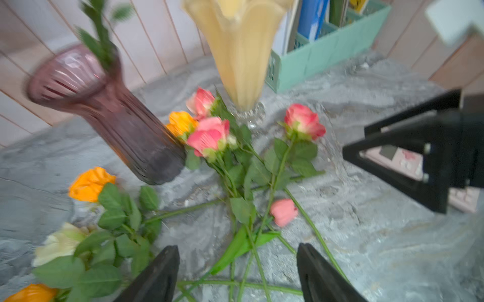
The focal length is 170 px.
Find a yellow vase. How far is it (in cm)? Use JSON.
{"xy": [237, 24], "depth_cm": 18.4}
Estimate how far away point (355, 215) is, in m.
0.28
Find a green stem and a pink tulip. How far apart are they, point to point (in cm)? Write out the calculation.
Green stem: at (308, 219), depth: about 27.6 cm
Pink tulip: at (283, 208), depth: about 26.6 cm
Gap in the image plane: about 4.8 cm
Depth gap = 27.6 - 26.6 = 1.0 cm
Straight-line distance = sqrt(gap in the image plane^2 + depth gap^2) = sqrt(4.8^2 + 1.0^2) = 4.9 cm
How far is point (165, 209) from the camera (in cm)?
31.5
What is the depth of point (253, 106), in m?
0.36
